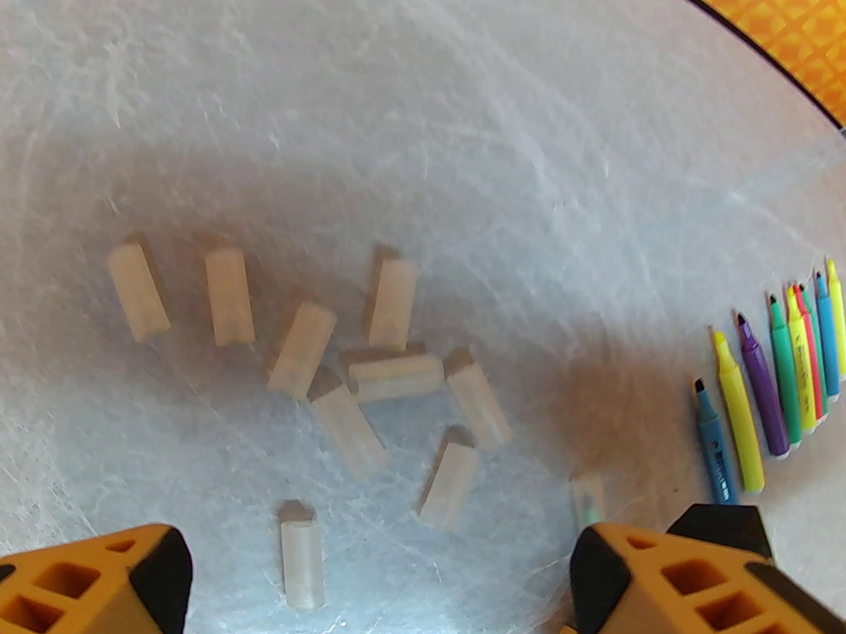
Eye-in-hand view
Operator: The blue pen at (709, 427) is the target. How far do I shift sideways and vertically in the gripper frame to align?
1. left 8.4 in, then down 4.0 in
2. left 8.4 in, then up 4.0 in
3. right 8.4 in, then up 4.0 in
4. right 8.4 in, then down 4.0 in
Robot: 4
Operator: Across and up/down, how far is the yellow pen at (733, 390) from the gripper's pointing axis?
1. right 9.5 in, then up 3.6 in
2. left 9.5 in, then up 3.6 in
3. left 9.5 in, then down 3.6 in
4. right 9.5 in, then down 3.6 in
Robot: 4
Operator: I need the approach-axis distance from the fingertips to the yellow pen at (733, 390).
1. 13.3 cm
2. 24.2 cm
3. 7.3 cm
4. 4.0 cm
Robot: 1
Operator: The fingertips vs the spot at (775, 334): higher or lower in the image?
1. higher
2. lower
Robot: 2
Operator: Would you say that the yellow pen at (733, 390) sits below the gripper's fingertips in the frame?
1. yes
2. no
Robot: 2
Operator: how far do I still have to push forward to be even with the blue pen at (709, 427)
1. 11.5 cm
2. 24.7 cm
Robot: 1
